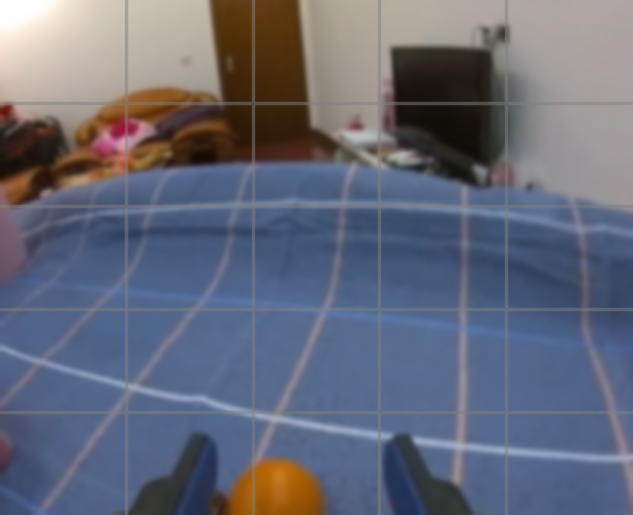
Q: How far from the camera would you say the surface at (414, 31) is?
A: About 6.4 feet
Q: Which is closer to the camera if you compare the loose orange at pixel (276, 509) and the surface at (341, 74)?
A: The loose orange at pixel (276, 509)
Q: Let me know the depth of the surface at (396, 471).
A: About 0.3 feet
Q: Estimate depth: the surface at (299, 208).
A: About 1.0 feet
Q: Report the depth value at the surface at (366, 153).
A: About 6.4 feet
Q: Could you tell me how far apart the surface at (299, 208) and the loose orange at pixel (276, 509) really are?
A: About 0.8 feet
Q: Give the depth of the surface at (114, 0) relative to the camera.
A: About 10.6 feet
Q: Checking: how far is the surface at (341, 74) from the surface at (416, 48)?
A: About 5.8 feet
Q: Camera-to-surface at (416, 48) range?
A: About 5.4 feet
